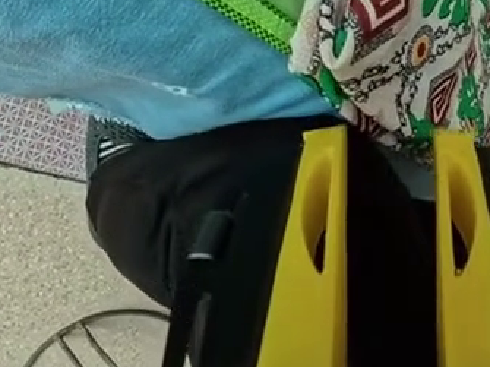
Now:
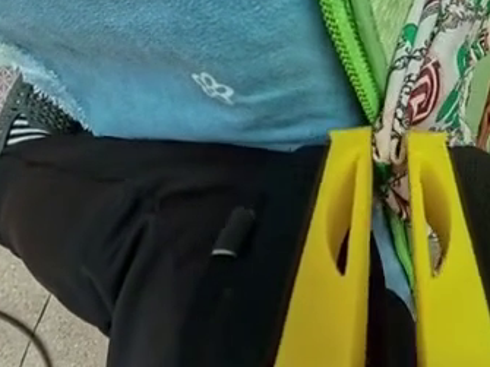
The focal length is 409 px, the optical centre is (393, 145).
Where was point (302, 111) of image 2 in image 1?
[263, 82]
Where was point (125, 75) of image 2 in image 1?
[123, 95]
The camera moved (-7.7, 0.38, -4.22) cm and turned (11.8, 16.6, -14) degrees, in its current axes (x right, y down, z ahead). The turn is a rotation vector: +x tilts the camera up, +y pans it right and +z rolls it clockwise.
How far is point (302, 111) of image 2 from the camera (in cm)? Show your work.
Same point in image 1: (263, 82)
Lens distortion: small
Without the rotation = (263, 82) rotated by (-11.8, -16.6, 14) degrees = (132, 115)
Shift in x = 132 - 302 = -170 px
Pixels from centre = 132 - 393 = -261 px
Depth = (focal length * move right - pixels from centre * move ahead) / shift = (409 * (-7.7) - (-261) * (-4.22)) / (-170) = (-3149.3 - 1101.42) / (-170) = -4250.72 / (-170) = 25.0 cm
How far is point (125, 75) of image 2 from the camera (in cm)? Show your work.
Same point in image 1: (123, 95)
Lens distortion: too large to triangulate
Depth by eye ~ 25.7 cm
